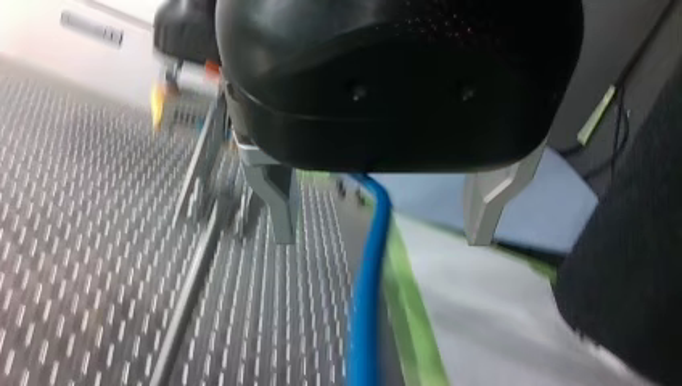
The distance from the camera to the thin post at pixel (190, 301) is 21.3 cm.
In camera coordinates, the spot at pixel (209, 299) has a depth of 33.7 cm.
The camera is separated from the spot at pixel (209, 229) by 20.2 cm.
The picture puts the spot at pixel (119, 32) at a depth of 101.0 cm.
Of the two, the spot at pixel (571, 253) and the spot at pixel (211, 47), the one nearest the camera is the spot at pixel (211, 47).
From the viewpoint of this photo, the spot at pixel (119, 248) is 34.6 cm away.
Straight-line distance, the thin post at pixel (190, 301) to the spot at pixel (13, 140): 31.5 cm.
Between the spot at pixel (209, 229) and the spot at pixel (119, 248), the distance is 17.9 cm.
